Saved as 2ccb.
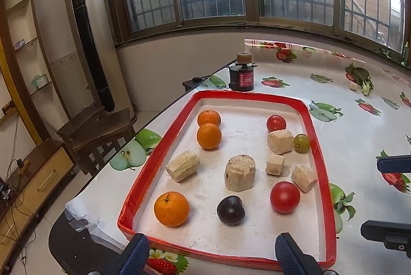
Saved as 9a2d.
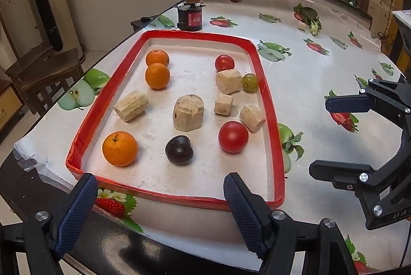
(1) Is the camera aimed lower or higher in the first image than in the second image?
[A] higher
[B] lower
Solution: A
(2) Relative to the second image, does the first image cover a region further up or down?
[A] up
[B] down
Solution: A
